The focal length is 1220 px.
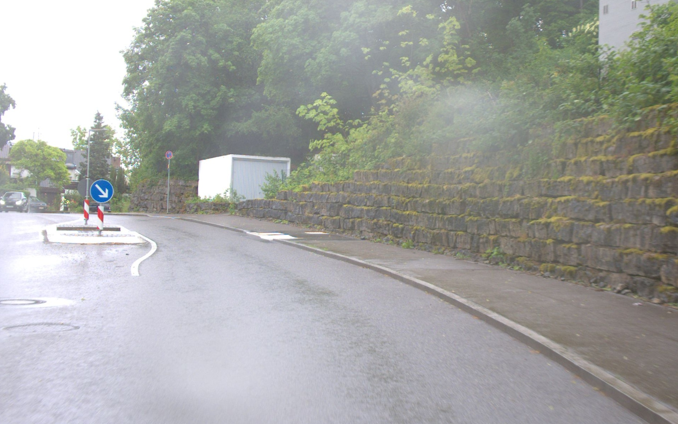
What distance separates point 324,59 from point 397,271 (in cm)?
3596

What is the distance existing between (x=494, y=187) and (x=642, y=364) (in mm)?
15505

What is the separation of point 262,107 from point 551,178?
46108mm

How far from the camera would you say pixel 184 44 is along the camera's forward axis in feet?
203

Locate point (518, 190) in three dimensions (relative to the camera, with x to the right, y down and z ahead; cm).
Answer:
(354, -42, 2406)

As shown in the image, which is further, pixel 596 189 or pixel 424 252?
pixel 424 252

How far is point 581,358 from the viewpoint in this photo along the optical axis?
35.5ft

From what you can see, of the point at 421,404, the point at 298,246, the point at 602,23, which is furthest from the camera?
the point at 602,23

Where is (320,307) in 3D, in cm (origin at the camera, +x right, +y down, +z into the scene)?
(-25, 127, 1633)

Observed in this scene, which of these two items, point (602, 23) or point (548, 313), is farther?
point (602, 23)

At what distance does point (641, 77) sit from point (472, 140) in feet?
29.4

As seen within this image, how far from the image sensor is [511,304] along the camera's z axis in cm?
1580

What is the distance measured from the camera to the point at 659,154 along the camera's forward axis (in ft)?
58.5

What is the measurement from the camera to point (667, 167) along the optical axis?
17303mm

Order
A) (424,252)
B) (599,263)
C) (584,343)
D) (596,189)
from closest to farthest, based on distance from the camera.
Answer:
(584,343)
(599,263)
(596,189)
(424,252)

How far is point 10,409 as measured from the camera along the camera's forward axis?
852 cm

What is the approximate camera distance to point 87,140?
31293 millimetres

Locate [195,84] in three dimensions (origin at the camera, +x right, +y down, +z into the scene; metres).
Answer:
(-7.47, -6.58, 63.59)

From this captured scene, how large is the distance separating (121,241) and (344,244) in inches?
225

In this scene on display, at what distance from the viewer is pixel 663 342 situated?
1186 cm

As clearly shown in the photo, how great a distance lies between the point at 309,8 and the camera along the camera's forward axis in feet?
166

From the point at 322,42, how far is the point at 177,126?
1488cm

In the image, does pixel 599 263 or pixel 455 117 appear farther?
pixel 455 117
